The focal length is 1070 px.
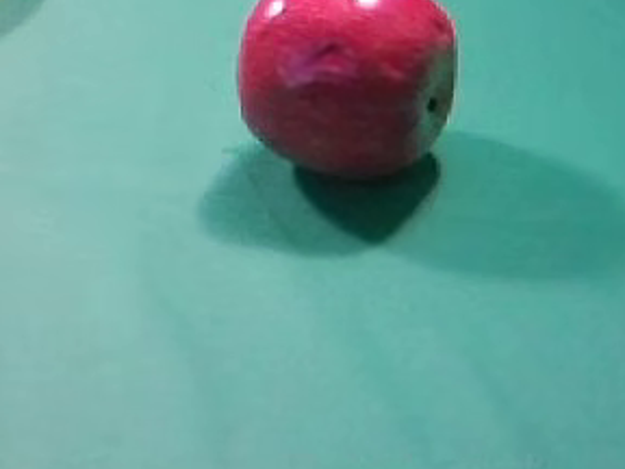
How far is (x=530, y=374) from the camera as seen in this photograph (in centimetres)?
32.6

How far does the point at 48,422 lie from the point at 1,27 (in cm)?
26.3

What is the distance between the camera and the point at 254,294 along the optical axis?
1.187ft

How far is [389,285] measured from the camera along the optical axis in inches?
14.27

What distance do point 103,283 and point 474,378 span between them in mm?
130

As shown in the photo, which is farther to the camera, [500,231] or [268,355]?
[500,231]

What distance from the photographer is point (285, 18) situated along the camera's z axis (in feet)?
1.223

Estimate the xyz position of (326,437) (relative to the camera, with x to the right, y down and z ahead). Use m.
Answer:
(0.004, 0.059, 0.309)

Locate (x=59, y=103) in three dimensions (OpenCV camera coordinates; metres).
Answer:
(-0.105, -0.055, 0.465)

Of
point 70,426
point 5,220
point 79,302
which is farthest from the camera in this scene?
point 5,220

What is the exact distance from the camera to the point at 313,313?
353 millimetres

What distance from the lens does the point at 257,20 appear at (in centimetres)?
38.1

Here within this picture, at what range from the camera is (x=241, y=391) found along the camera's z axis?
0.325 meters

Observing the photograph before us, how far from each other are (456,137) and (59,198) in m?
0.157

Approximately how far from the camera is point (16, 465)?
12.06 inches

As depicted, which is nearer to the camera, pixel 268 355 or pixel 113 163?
pixel 268 355

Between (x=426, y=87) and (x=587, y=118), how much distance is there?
0.334 ft

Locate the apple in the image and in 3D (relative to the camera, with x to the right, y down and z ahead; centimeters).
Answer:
[348,66], at (1.2, -5.7, 36.6)
